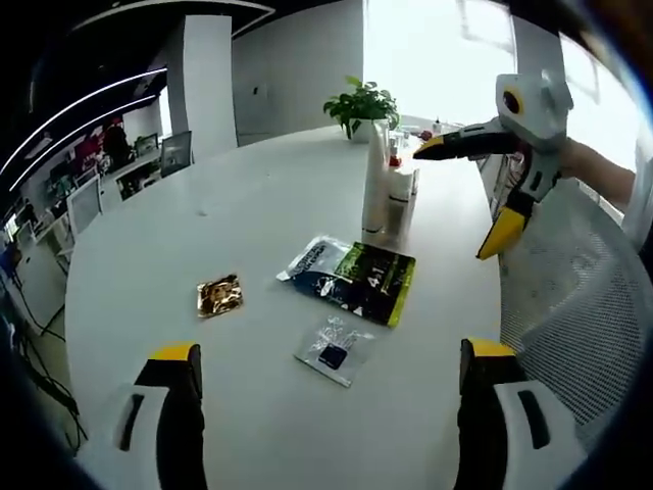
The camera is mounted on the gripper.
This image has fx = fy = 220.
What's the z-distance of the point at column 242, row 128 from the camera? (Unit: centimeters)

Somewhere near 314.4 centimeters.

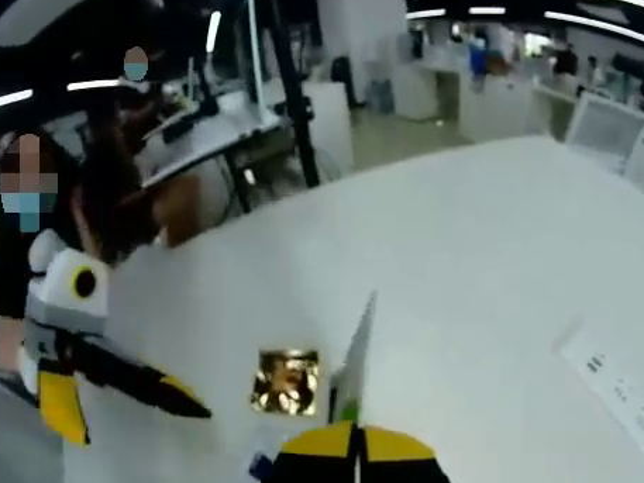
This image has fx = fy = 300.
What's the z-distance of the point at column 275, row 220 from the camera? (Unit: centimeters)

Somewhere near 48.3 centimeters.

